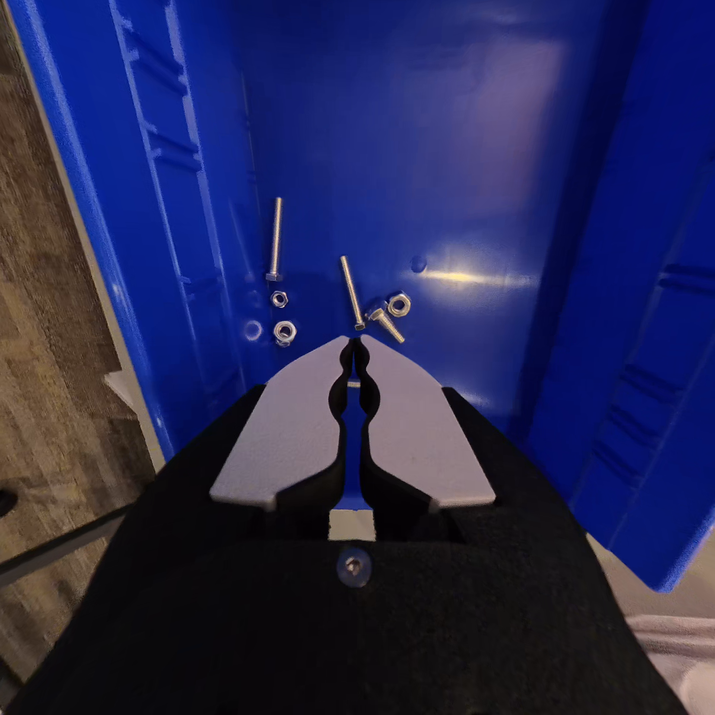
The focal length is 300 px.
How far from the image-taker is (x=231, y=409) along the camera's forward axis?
0.282 ft

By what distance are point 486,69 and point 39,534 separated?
7.283 ft

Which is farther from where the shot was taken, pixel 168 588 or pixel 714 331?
pixel 714 331

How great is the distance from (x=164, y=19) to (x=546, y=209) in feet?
0.600

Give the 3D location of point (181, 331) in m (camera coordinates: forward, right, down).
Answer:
(0.113, -0.066, -0.010)

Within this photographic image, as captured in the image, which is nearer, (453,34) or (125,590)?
(125,590)

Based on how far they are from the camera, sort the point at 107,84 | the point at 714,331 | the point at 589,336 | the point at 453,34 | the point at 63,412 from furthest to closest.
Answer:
the point at 63,412 → the point at 589,336 → the point at 453,34 → the point at 714,331 → the point at 107,84

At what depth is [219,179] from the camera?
0.131 meters

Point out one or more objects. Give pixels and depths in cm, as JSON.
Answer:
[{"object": "long bolt", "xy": [276, 240], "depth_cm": 16.8}, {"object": "short thick bolt", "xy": [388, 324], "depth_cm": 18.5}, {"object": "blue bin", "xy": [445, 155], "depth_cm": 15.7}, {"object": "medium bolt", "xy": [352, 294], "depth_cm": 17.9}]

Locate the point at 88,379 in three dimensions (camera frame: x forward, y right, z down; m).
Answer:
(1.063, -0.953, 0.077)

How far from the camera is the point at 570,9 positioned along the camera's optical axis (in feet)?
0.438

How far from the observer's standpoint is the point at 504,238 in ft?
0.563

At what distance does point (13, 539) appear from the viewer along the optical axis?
1.422 m

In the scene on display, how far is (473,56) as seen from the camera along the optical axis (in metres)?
0.141

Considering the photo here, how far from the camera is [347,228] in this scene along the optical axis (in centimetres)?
17.1

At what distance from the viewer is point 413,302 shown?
187 millimetres

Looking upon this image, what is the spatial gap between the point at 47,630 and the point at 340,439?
284.4cm

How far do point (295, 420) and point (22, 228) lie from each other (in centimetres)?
129.7
